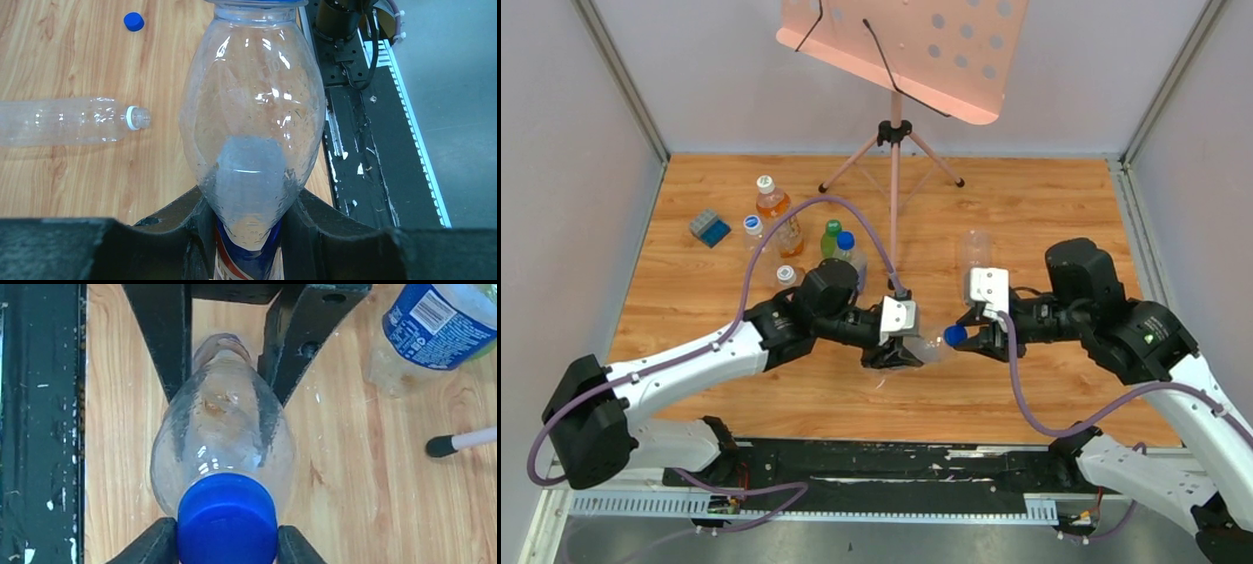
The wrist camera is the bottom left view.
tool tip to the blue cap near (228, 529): 1.6 cm
